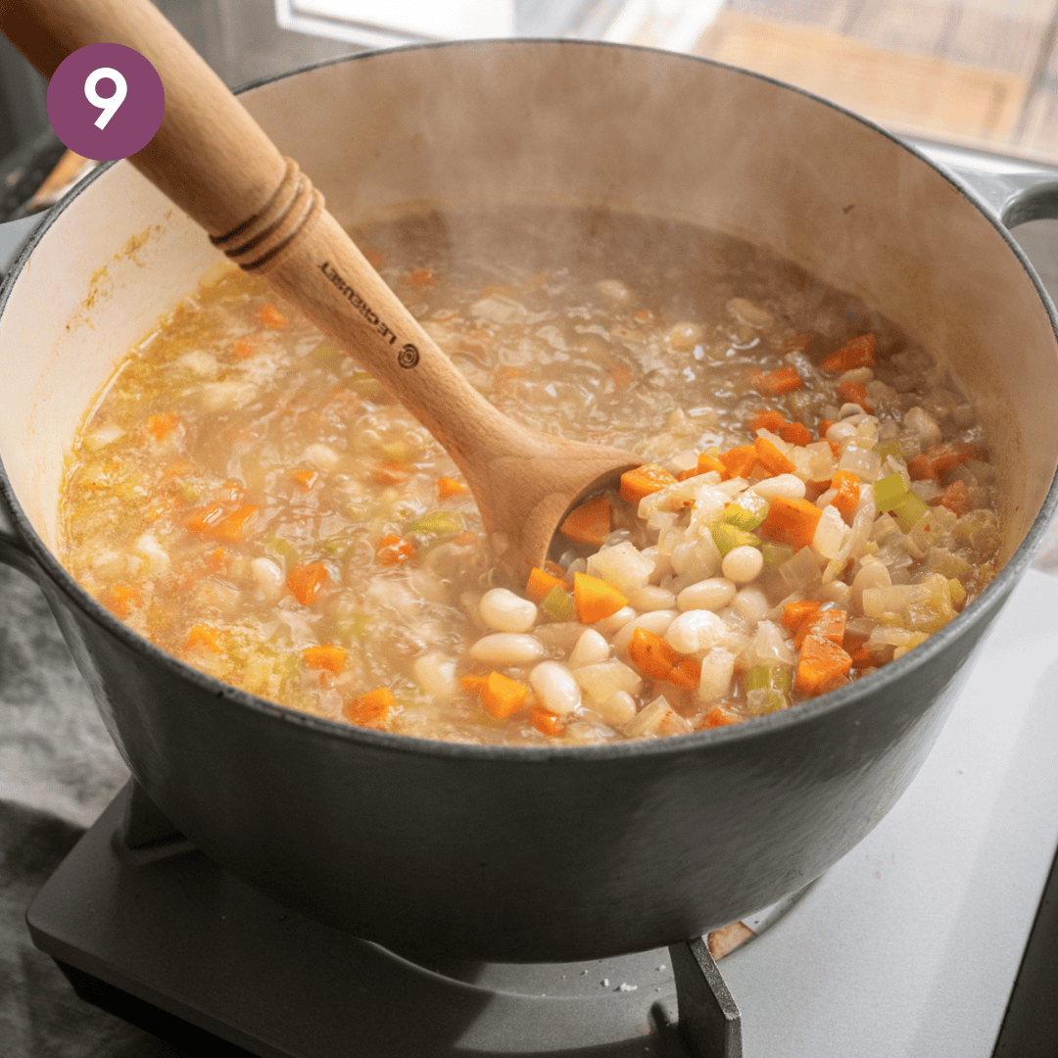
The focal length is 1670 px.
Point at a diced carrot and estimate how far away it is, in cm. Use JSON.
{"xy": [663, 660], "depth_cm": 35.5}
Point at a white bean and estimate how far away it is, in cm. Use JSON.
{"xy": [506, 649], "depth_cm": 35.9}
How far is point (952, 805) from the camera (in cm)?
40.2
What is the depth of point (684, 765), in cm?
27.9
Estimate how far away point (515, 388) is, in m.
0.43
